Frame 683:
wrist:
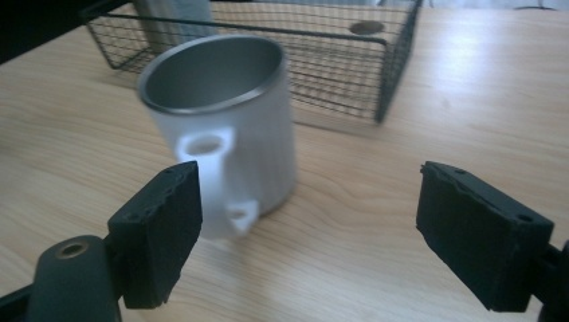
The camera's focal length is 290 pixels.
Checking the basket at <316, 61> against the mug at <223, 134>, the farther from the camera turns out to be the basket.
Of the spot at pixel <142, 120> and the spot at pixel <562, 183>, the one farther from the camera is the spot at pixel <142, 120>.
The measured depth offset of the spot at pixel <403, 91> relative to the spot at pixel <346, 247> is 4.2 inches.
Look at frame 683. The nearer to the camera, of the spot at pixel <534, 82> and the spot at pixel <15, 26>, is the spot at pixel <534, 82>.
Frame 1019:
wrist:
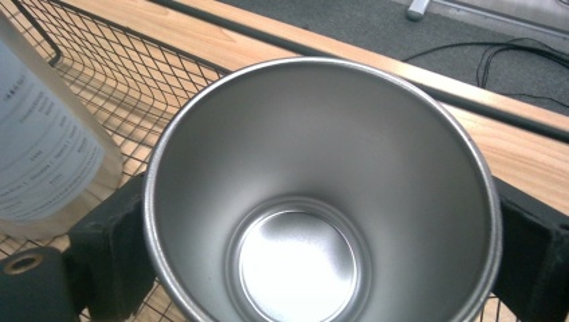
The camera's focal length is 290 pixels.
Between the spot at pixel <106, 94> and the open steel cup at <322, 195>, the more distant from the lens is the spot at pixel <106, 94>.
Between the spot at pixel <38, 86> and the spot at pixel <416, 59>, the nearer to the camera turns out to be the spot at pixel <38, 86>.
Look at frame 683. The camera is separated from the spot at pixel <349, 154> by 9.7 inches.
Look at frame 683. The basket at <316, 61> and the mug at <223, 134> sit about 10.1 inches from each other.
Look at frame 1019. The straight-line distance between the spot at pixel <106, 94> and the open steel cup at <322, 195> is 8.9 inches.
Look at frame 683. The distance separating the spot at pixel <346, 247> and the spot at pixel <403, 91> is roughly 7.3 inches.
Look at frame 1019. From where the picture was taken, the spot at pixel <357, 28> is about 50.0 inches away.
